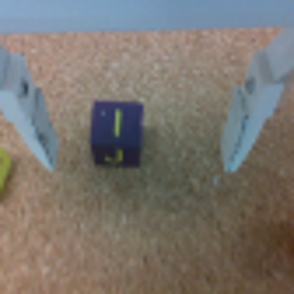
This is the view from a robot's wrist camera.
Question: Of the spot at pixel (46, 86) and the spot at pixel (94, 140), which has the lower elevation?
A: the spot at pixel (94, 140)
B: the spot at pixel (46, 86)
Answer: B

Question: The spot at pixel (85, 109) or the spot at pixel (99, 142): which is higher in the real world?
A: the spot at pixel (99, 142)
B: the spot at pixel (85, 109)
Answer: A

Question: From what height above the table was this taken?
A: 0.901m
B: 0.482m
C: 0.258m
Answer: C

